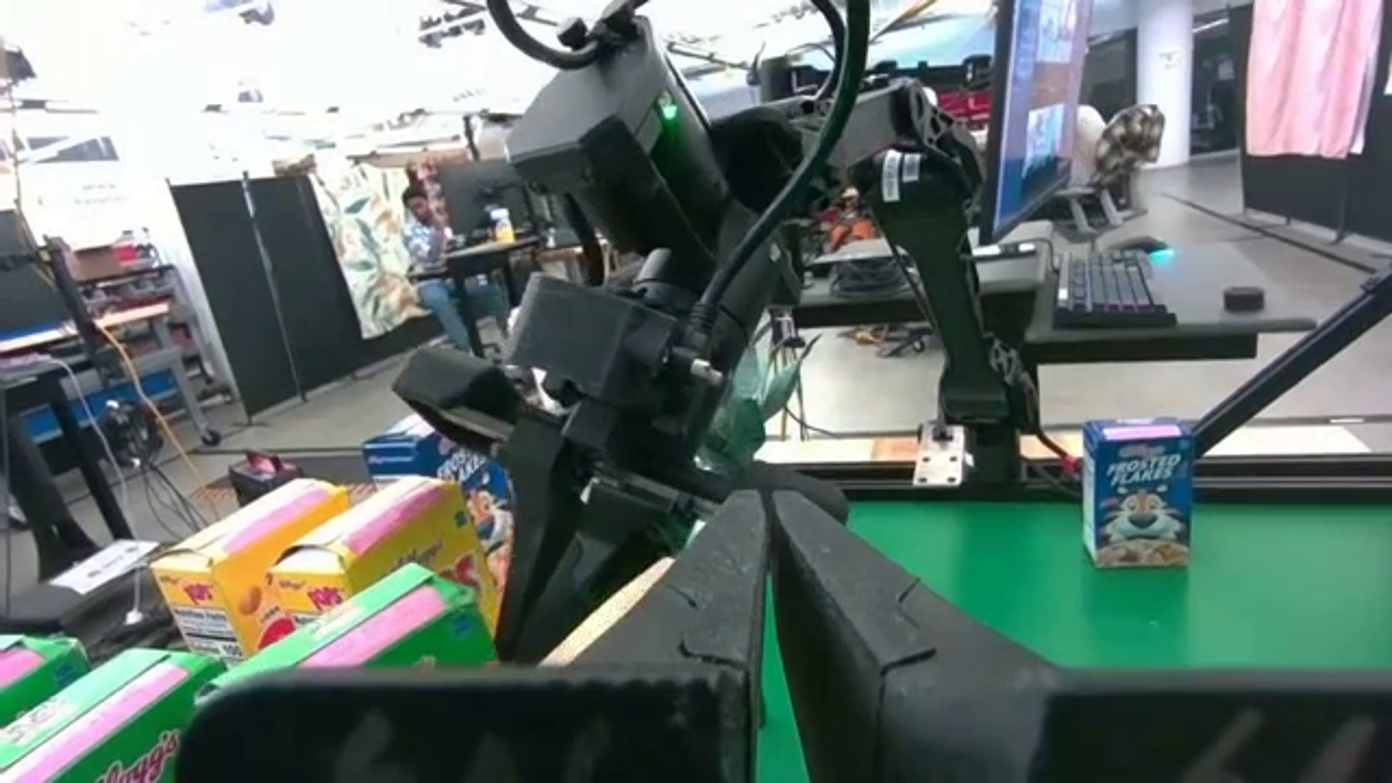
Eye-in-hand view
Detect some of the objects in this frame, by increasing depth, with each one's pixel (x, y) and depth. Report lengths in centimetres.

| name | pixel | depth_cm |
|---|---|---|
| green cereal box | [125, 721] | 19.7 |
| yellow cereal box | [216, 583] | 28.7 |
| yellow cereal box | [423, 520] | 30.3 |
| blue cereal box | [1138, 475] | 57.6 |
| computer monitor | [1040, 44] | 106.8 |
| black keyboard | [1108, 288] | 113.9 |
| computer monitor | [29, 301] | 269.2 |
| computer monitor | [470, 190] | 458.0 |
| pink cloth | [1312, 64] | 481.9 |
| patterned cloth | [362, 209] | 557.6 |

